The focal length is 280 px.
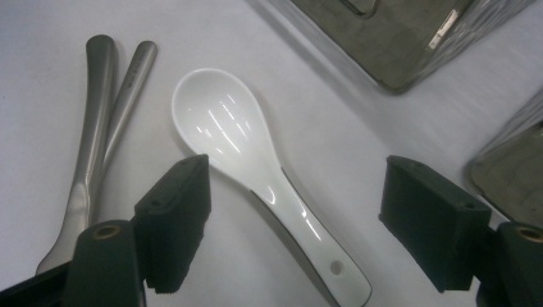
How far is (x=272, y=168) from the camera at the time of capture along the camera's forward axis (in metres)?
0.138

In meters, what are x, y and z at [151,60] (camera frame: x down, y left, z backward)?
(-0.058, 0.075, -0.173)

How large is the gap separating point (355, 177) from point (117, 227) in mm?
113

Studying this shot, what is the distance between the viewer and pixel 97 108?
15.4cm

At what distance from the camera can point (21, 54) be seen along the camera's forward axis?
0.178m

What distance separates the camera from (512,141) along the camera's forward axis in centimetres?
11.3

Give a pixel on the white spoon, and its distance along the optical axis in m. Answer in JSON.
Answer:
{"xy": [220, 125], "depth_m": 0.147}

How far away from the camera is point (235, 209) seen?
13.9 centimetres

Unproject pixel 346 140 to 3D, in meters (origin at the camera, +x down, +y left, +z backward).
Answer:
(-0.007, -0.041, -0.153)

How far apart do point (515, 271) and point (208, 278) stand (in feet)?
0.366

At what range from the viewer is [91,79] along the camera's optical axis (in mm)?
165

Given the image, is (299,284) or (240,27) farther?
(240,27)

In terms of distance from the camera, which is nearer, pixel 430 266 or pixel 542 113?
pixel 430 266

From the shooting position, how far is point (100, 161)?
0.474ft

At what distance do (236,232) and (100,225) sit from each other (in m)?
0.076

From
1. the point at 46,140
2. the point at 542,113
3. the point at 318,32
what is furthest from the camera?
the point at 318,32

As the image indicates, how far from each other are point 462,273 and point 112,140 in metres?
0.163

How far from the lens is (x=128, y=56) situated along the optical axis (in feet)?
0.580
